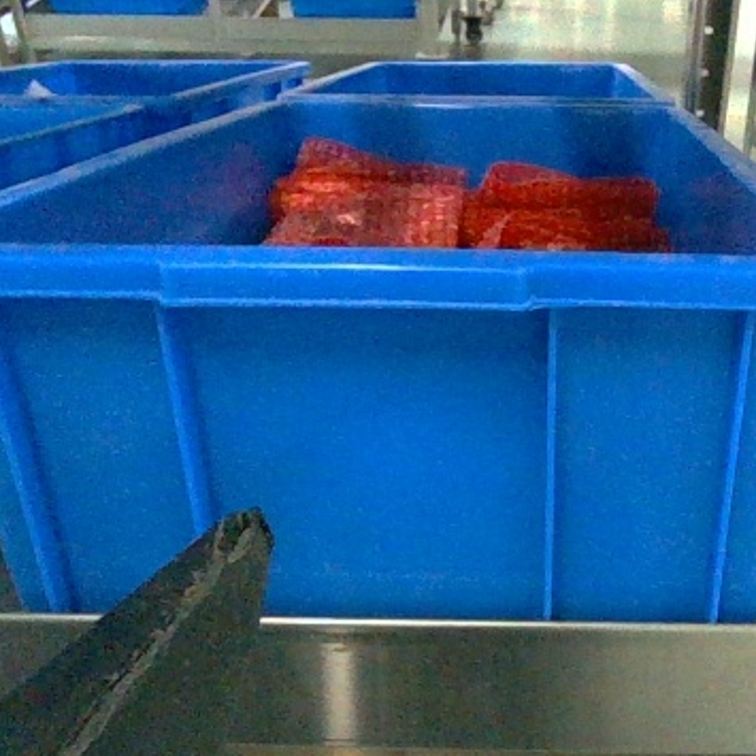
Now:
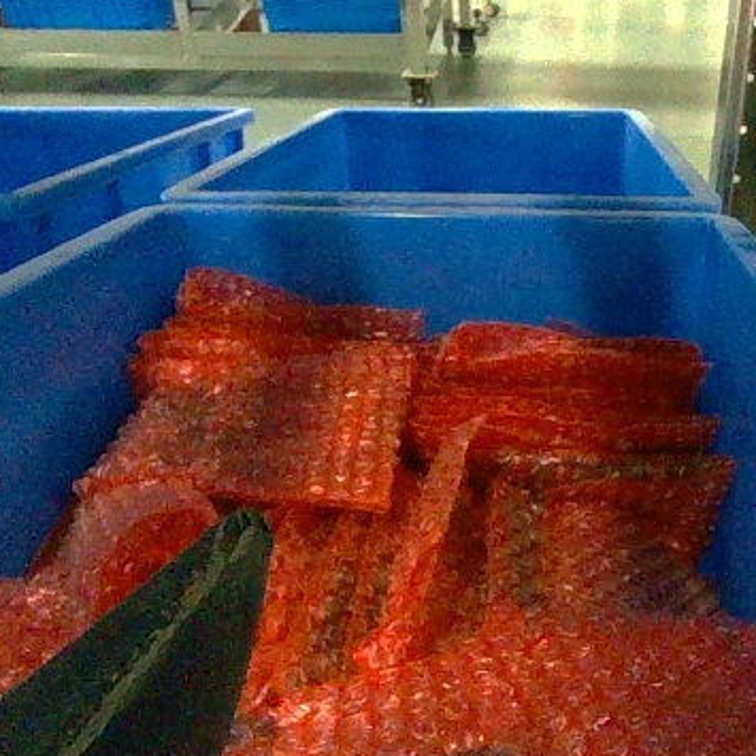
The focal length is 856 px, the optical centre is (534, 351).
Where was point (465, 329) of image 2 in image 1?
[497, 167]
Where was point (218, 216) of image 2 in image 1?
[322, 106]
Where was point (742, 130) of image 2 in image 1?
[702, 70]
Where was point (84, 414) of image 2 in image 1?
[250, 216]
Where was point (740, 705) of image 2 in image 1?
hidden
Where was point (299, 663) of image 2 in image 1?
hidden
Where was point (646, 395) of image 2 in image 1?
[618, 214]
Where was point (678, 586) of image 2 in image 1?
hidden
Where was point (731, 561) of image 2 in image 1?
hidden
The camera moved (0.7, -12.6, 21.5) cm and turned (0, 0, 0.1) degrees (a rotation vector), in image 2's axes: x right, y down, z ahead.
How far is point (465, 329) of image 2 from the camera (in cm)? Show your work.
Match in image 1: (497, 167)
Lens distortion: small
Without the rotation = (497, 167) rotated by (0, 0, -0.1) degrees = (497, 167)
Disparity in y = 167 - 329 = -162 px
Pixels from centre = 167 - 351 = -184 px
Depth = (focal length * move down - pixels from centre * move ahead) / disparity = (856 * (-12.6) - (-184) * 21.5) / (-162) = (-10785.6 - (-3956)) / (-162) = -6829.6 / (-162) = 42.2 cm
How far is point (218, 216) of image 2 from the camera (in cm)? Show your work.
Match in image 1: (322, 106)
Lens distortion: small
Without the rotation = (322, 106) rotated by (0, 0, -0.1) degrees = (322, 106)
Disparity in y = 106 - 216 = -110 px
Pixels from centre = 106 - 351 = -245 px
Depth = (focal length * move down - pixels from centre * move ahead) / disparity = (856 * (-12.6) - (-245) * 21.5) / (-110) = (-10785.6 - (-5267.5)) / (-110) = -5518.1 / (-110) = 50.2 cm
